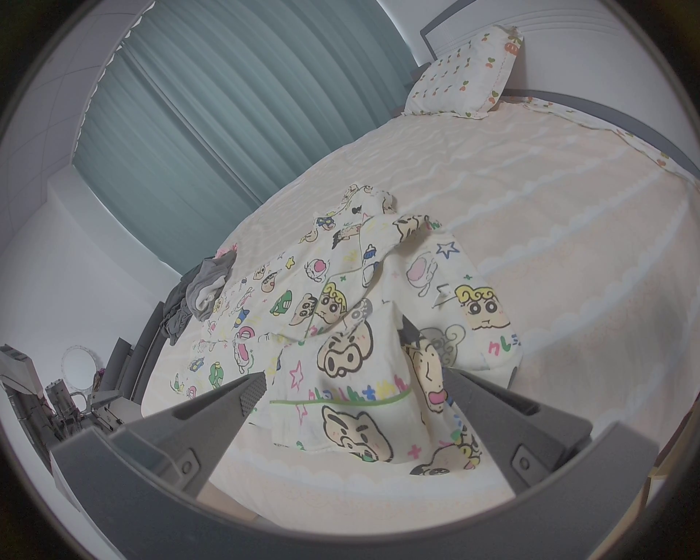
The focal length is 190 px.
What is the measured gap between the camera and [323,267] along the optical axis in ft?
0.95

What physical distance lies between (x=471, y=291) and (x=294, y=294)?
0.24m

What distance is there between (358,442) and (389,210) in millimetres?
253

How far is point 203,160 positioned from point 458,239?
1941 mm

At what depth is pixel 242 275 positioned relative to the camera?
1.640ft

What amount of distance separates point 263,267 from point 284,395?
1.009 feet

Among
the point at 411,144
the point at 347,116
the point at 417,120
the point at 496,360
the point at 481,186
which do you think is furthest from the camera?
the point at 347,116

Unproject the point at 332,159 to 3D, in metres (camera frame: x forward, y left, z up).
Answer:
(0.931, 0.093, 0.662)

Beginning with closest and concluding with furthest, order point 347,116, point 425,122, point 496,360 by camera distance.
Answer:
point 496,360 → point 425,122 → point 347,116

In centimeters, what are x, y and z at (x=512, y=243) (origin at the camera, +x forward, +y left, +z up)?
(14.5, -15.6, 3.5)

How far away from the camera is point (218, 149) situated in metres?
1.16

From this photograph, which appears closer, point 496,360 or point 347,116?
point 496,360

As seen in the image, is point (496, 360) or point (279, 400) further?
point (279, 400)

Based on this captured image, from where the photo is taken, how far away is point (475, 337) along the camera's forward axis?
120 millimetres

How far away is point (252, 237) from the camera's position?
0.75 metres

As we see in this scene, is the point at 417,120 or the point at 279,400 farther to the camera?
the point at 417,120

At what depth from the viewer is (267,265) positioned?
0.39 metres

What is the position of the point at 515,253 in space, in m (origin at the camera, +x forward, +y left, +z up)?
(0.138, -0.152, 0.024)

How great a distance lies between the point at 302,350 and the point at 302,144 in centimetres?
161.3

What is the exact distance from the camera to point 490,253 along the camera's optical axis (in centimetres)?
15.4

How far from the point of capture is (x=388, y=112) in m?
1.15

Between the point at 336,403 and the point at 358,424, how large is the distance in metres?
0.02

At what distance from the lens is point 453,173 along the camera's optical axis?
256 mm
